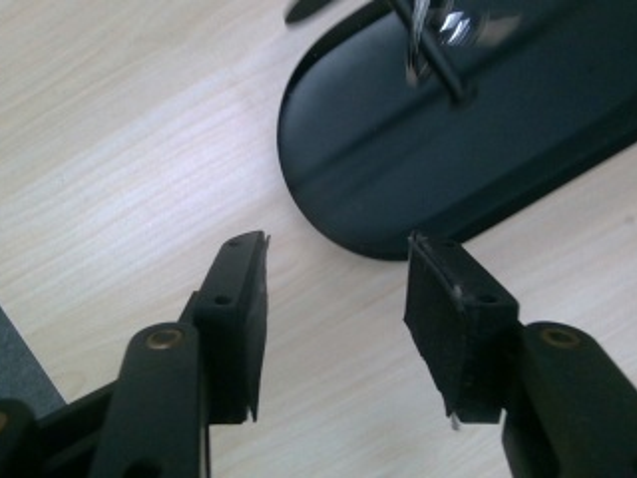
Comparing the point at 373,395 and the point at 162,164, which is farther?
the point at 373,395

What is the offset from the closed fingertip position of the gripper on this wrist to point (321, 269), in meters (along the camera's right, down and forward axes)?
(-0.002, 0.014, 0.182)

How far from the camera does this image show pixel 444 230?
0.299 m

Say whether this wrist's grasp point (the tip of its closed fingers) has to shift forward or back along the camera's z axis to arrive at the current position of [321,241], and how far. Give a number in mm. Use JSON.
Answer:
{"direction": "forward", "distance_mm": 180}

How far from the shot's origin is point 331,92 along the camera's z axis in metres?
0.282

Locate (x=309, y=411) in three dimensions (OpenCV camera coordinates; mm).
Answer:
(-7, 123, 309)

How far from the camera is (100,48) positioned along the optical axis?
0.889ft

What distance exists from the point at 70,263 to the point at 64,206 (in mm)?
40

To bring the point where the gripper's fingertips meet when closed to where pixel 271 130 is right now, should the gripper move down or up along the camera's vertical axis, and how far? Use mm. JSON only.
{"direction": "up", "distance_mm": 79}

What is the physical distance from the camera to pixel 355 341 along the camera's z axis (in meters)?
0.304

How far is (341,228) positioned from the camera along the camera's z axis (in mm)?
294

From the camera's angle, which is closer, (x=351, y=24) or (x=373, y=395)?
(x=351, y=24)

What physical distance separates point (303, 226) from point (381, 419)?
0.494 ft

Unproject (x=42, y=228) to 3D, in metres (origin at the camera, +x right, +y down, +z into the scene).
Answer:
(-0.188, -0.007, 0.284)

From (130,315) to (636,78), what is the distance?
373 millimetres

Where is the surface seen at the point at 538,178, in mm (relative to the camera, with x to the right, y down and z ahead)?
(147, -41, 296)

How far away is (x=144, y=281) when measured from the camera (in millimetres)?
291

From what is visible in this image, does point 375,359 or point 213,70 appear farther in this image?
point 375,359

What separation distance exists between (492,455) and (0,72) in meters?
0.430

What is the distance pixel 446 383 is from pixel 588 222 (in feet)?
0.902

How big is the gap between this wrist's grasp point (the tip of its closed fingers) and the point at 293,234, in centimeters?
18.0

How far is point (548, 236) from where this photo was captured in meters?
0.302

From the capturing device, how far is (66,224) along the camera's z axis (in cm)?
28.4

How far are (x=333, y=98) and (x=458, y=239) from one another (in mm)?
127

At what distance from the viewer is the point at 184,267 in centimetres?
29.1
